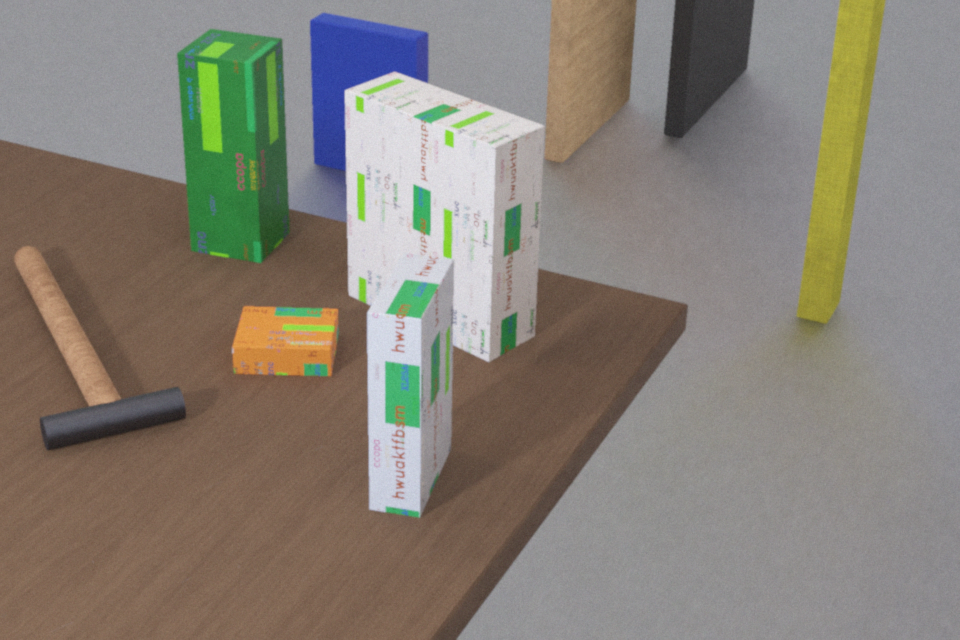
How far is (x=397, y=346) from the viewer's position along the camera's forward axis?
45.05 inches

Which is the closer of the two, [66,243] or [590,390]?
[590,390]

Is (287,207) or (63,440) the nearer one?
(63,440)

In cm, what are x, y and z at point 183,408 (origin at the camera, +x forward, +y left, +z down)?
(130.6, 23.6, 7.1)

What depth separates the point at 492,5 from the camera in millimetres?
4940

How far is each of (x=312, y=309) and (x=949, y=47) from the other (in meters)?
3.696

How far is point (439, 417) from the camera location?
123.3 cm

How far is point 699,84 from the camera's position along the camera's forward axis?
4121mm

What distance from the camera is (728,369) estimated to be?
313.6 cm

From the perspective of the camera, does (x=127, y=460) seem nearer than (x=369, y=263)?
Yes

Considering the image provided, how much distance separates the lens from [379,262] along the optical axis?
145.9 cm

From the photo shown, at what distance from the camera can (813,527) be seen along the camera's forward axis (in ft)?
8.879

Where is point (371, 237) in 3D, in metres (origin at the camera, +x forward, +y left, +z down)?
(1.453, 0.096, -0.073)

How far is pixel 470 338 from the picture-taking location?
141.3cm

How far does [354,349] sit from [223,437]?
169 millimetres

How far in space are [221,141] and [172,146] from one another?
2542mm

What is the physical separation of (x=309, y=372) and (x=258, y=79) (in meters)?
0.284
